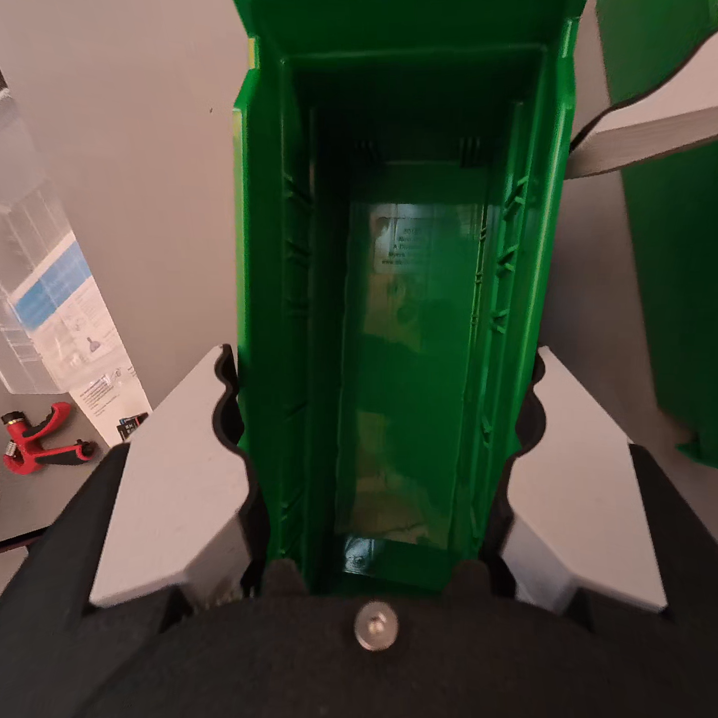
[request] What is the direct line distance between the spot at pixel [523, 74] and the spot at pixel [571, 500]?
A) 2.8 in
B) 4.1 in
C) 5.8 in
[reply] C) 5.8 in
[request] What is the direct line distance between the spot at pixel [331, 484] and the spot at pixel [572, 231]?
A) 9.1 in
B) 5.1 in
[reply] A) 9.1 in
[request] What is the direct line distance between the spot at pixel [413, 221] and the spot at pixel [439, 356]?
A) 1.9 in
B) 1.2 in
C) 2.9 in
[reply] C) 2.9 in
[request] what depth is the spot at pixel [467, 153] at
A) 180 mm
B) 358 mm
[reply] A) 180 mm
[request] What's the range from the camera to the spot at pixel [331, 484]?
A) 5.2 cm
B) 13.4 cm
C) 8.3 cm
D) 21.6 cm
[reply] D) 21.6 cm
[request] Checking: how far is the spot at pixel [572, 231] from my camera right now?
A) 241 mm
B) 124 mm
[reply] A) 241 mm
